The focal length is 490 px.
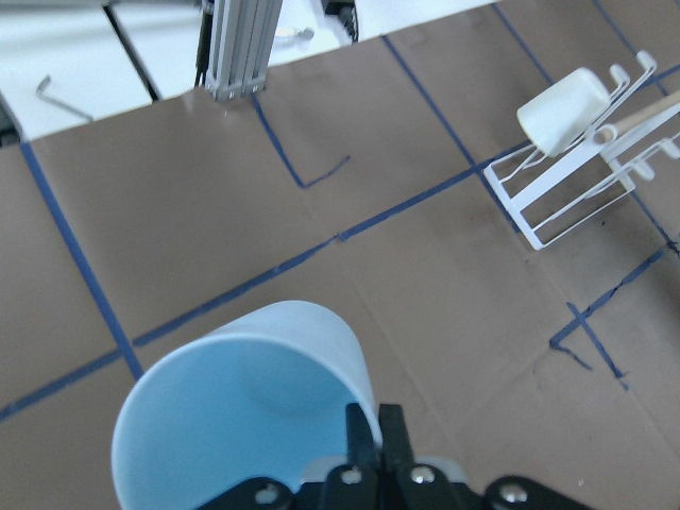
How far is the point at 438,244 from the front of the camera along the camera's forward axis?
671mm

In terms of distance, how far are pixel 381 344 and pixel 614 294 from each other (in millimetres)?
382

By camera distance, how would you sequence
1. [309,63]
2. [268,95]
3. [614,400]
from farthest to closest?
[309,63] > [268,95] > [614,400]

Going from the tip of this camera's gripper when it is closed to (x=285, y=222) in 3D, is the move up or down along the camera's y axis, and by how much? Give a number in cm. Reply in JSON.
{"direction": "up", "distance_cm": 10.1}

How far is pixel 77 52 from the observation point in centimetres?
70.6

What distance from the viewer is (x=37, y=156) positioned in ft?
1.85

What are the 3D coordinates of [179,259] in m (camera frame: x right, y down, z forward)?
(-0.184, 0.003, 0.554)

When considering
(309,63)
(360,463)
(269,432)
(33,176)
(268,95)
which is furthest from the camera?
(309,63)

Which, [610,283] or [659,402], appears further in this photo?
[610,283]

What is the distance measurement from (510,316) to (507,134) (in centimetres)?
33.9

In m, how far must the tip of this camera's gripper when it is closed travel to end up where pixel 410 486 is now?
0.05

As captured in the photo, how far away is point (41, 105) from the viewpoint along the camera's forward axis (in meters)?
0.65

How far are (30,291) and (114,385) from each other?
13.0 centimetres

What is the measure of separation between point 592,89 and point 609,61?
0.60 metres

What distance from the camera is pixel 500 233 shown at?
713 mm

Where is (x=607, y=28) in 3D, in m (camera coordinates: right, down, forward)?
(0.592, -0.513, 1.098)

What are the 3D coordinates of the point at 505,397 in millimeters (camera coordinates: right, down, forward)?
(193, 167, 586)

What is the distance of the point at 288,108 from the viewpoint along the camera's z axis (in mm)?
706

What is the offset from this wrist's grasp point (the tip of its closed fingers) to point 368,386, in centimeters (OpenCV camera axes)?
(-0.4, -1.5, 0.2)

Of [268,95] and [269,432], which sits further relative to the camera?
[268,95]

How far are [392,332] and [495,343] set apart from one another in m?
0.14

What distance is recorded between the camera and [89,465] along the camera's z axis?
1.426 feet

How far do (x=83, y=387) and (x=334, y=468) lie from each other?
1.403 ft

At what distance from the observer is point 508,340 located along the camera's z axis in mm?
628

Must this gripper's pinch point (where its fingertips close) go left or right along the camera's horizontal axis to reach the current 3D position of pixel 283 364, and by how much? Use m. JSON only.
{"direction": "left", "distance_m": 0.038}

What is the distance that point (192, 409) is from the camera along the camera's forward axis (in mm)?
183

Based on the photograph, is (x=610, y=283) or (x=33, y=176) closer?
(x=33, y=176)
